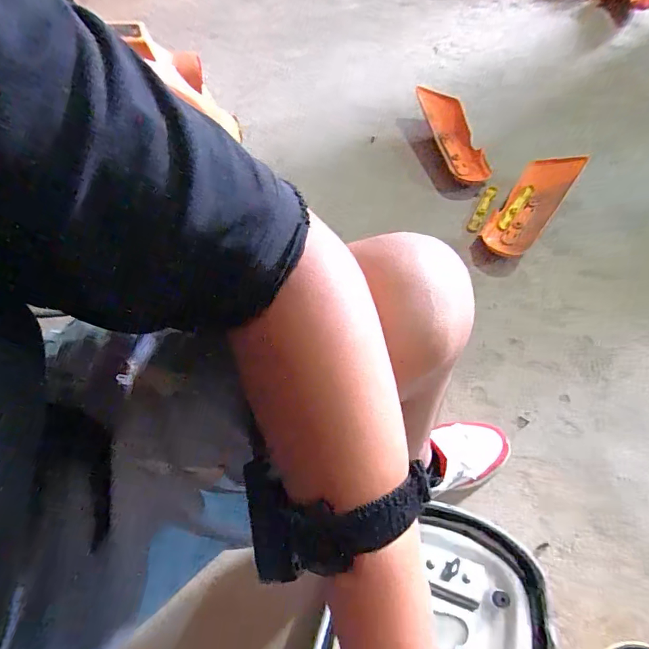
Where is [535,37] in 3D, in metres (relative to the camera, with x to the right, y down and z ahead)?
(0.674, -0.917, 1.407)

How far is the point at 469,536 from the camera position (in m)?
0.619

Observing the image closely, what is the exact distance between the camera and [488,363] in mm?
817

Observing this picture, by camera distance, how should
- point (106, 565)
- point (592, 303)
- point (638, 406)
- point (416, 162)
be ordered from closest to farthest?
point (106, 565) < point (638, 406) < point (592, 303) < point (416, 162)

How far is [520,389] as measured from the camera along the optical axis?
2.608 ft

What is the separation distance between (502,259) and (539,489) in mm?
453

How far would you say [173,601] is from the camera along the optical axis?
64.0 cm

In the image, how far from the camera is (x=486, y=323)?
33.60 inches

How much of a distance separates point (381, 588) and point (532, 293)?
2.623ft

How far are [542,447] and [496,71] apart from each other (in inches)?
43.04

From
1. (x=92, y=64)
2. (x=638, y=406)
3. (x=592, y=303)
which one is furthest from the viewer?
(x=592, y=303)

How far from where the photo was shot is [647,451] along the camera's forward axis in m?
0.732

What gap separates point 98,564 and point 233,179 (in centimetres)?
28.4

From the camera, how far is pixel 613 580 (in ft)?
2.142

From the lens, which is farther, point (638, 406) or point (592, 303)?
point (592, 303)

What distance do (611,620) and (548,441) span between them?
255 millimetres

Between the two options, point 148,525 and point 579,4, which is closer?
point 148,525

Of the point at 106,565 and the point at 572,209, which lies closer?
the point at 106,565

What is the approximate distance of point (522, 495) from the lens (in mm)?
710

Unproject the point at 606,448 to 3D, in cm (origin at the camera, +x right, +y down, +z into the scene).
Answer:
(47.5, 21.0, 74.3)

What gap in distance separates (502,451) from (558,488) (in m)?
0.115

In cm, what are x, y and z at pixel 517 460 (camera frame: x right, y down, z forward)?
(32.1, 22.6, 73.5)

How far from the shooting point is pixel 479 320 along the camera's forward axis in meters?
0.853
